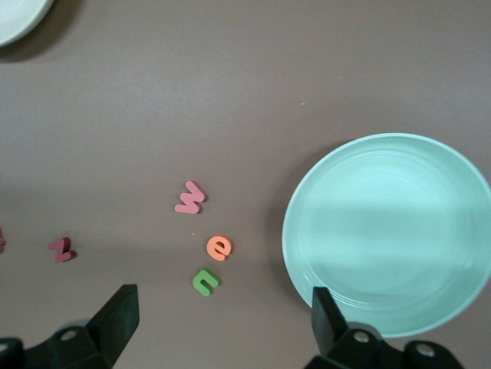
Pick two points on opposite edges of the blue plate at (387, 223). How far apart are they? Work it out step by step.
Physical size ~ 20.0 cm
Edges: (386, 134), (386, 336)
Size in pixels = 336 - 134 = 202 px
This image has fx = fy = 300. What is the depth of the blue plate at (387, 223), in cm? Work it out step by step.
Distance = focal length * physical size / size in pixels = 300 * 20.0 / 202 = 29.7 cm
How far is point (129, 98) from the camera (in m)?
0.310
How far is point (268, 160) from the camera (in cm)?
30.5
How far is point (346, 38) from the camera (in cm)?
28.5
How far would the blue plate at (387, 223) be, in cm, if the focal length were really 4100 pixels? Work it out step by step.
Distance = focal length * physical size / size in pixels = 4100 * 20.0 / 202 = 405.9 cm
